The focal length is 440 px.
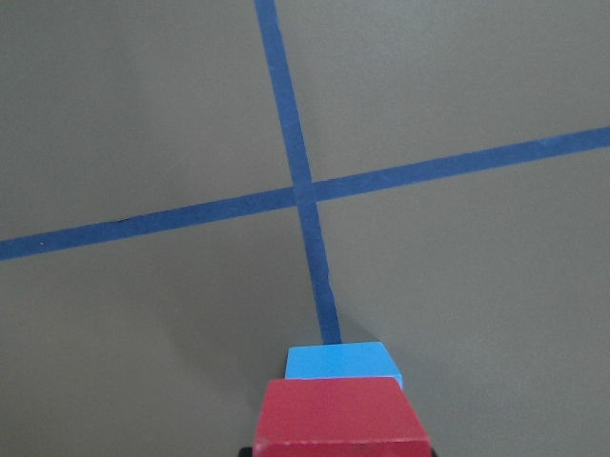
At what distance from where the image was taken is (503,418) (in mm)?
228

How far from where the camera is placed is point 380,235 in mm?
225

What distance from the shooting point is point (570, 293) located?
226 millimetres

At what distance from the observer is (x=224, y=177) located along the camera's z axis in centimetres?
22.5

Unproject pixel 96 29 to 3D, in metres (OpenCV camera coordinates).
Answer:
(-0.105, -0.101, 0.222)

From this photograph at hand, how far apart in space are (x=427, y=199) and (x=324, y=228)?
5.4 cm

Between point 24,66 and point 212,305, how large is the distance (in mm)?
154

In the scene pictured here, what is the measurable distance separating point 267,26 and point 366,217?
0.108 m

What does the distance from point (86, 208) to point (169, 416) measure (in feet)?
0.380

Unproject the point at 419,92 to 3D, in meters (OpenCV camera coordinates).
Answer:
(0.058, -0.069, 0.223)

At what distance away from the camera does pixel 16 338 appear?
22.8cm

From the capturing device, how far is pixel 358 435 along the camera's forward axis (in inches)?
4.97

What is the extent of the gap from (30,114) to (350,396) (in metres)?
0.207

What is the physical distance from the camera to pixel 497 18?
0.726 feet

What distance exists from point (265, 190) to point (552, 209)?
0.146 m

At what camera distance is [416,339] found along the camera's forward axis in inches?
8.95

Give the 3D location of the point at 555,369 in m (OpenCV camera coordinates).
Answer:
(0.129, 0.072, 0.227)

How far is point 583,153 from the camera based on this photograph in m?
0.224
